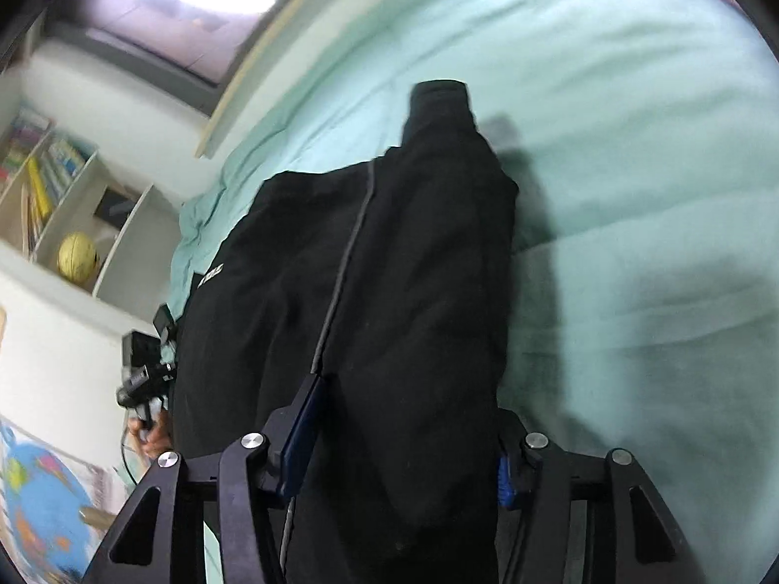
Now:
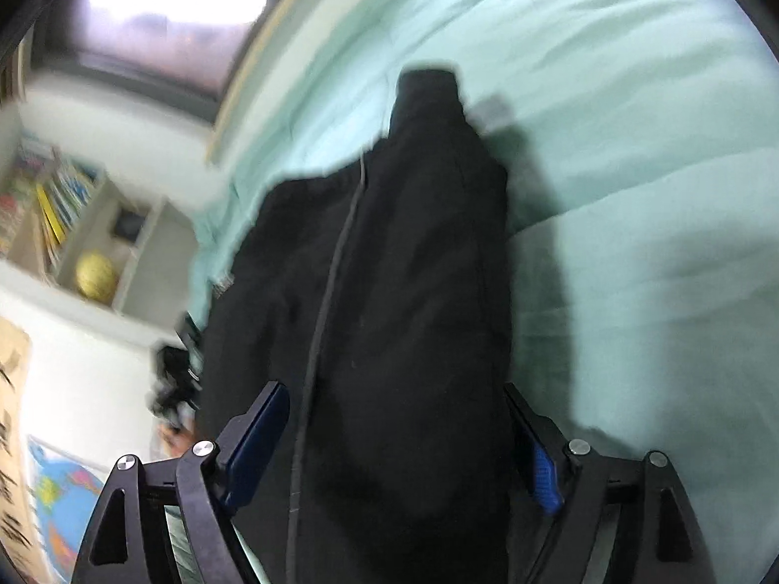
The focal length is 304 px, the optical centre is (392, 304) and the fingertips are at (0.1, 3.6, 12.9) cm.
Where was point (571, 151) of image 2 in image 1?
[577, 178]
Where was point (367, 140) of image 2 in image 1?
[368, 145]
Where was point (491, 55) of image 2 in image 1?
[502, 75]
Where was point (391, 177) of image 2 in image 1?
[402, 186]
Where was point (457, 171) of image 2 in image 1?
[466, 186]
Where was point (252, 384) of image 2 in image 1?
[242, 381]
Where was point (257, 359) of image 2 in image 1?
[249, 356]
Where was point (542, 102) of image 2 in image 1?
[551, 128]
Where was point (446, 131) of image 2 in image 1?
[458, 145]
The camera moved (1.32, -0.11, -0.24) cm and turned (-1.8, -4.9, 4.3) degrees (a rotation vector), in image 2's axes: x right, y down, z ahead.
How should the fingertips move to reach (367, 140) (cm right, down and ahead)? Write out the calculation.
Same point in image 1: (368, 145)
Lens distortion: large, but it has little effect on this depth
Without the rotation = (368, 145) rotated by (1.8, 4.9, -4.3) degrees = (381, 135)
Shift in x = 381 - 367 = 14 px
Pixels from centre = 381 - 392 = -11 px
Depth = (focal length * move right - pixels from centre * move ahead) / shift = (304 * 1.32 - (-11) * (-0.24)) / 14 = (401.28 - 2.64) / 14 = 398.64 / 14 = 28.5 cm
Right of the camera ≈ -2.7 cm
Down from the camera ≈ -17.2 cm
Offset = (right, down, depth) - fingertips = (-2.7, -17.2, 28.5) - (0.1, 3.6, 12.9) = (-2.8, -20.8, 15.6) cm
If I closed now, would that point be between the fingertips? no
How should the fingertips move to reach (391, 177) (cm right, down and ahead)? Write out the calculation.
Same point in image 1: (402, 186)
Lens distortion: small
Without the rotation = (402, 186) rotated by (1.8, 4.9, -4.3) degrees = (419, 173)
Shift in x = 419 - 391 = 28 px
Pixels from centre = 419 - 392 = 27 px
Depth = (focal length * move right - pixels from centre * move ahead) / shift = (304 * 1.32 - 27 * (-0.24)) / 28 = (401.28 - (-6.48)) / 28 = 407.76 / 28 = 14.6 cm
Right of the camera ≈ 0.0 cm
Down from the camera ≈ -6.4 cm
Offset = (right, down, depth) - fingertips = (0.0, -6.4, 14.6) - (0.1, 3.6, 12.9) = (-0.1, -10.0, 1.7) cm
If I closed now, would that point be between the fingertips? no
